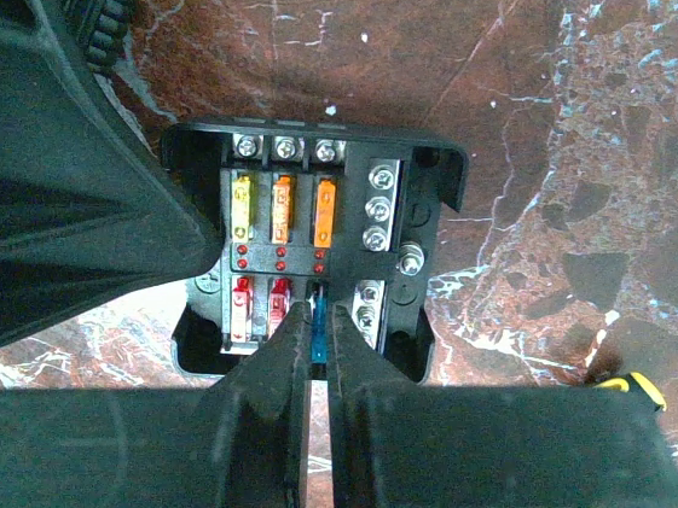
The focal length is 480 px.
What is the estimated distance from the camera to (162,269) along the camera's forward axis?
0.429 feet

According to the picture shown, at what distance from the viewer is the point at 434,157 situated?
144 mm

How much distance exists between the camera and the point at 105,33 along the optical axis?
0.447 feet

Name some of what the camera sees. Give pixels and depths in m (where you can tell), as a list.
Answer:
- fuse box [318, 167]: 0.143 m
- small blue fuse [317, 321]

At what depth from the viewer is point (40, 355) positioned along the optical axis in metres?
0.192

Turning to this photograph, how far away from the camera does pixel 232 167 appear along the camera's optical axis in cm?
13.9

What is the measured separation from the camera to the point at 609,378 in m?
0.199

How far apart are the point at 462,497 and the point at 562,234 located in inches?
6.77

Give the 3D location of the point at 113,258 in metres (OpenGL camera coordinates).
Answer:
(-0.057, -0.001, -0.117)

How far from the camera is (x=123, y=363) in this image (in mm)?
195

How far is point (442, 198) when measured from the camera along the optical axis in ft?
0.487

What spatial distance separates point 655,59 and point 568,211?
2.19 inches

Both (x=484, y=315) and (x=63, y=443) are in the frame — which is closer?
(x=63, y=443)

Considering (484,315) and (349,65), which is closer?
(349,65)

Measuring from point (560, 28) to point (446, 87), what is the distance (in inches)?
1.56

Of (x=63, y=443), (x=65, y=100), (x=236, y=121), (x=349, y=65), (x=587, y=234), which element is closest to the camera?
(x=63, y=443)

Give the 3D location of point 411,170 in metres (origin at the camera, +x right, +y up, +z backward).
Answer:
(0.022, 0.026, -0.146)

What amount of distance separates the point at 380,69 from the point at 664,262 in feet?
0.439
